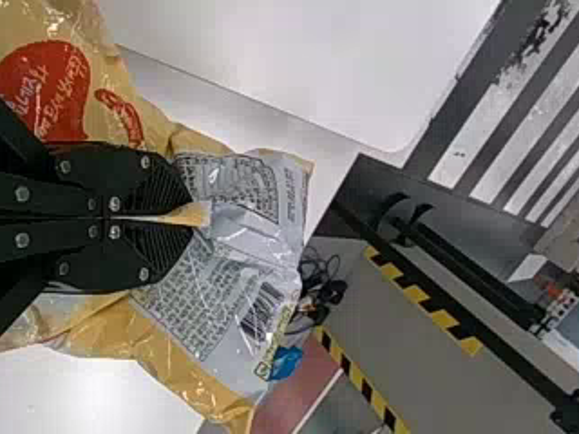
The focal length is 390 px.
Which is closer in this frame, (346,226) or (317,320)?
(346,226)

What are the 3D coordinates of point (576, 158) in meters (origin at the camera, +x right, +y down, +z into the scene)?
(3.050, -0.626, 3.946)

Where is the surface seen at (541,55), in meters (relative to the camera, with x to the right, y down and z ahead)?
(1.468, -0.942, 2.167)

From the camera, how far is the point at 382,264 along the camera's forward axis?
7.207ft

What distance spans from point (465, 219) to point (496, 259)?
6.035 ft

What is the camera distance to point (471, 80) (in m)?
1.884

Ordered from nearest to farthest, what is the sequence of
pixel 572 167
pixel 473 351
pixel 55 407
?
1. pixel 55 407
2. pixel 473 351
3. pixel 572 167

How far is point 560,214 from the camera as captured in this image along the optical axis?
519.8 centimetres

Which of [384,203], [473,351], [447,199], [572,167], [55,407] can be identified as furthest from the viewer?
[572,167]

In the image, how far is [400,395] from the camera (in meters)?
2.019

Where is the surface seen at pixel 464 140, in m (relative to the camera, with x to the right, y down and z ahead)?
(1.017, -0.447, 2.212)

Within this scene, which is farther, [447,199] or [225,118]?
[447,199]

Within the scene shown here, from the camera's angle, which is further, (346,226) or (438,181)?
(438,181)

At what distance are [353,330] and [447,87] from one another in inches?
55.03

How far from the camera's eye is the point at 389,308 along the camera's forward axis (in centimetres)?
212.3

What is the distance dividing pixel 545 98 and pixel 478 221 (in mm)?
1103

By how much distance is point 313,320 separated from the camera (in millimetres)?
2271

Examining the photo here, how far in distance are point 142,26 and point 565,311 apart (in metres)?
13.881

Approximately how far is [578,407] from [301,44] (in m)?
1.129

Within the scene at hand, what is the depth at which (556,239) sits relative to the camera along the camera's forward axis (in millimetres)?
5372

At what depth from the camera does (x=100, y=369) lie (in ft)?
1.443

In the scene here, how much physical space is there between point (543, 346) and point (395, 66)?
2.449 m

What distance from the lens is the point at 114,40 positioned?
238 millimetres
